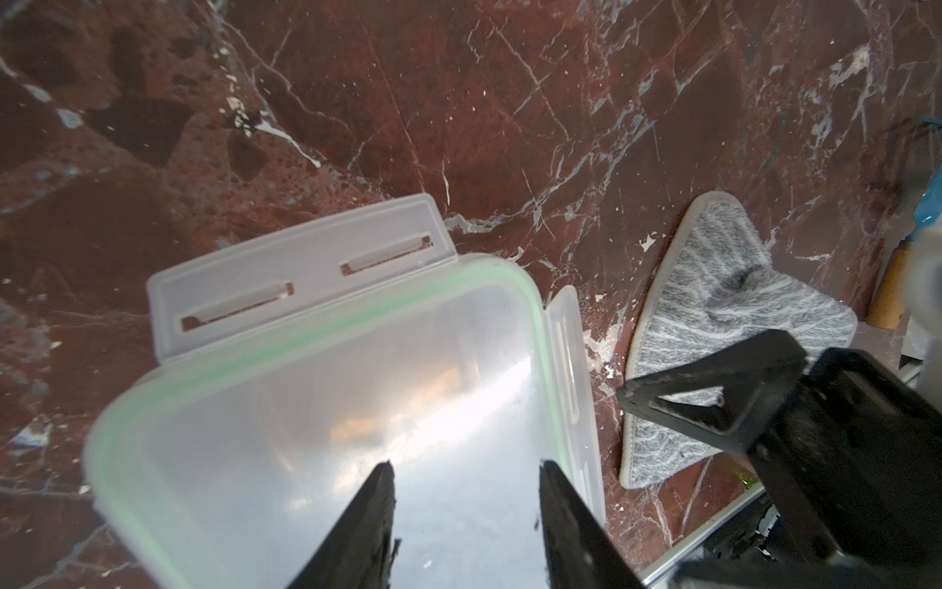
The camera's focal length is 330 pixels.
### Say the depth of the grey cloth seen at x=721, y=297.
Options: 25.1cm | 16.1cm
25.1cm

### Estimate the left/right move needed to align the gripper with the grey cloth.
Options: 19.4cm left | 19.4cm right
19.4cm right

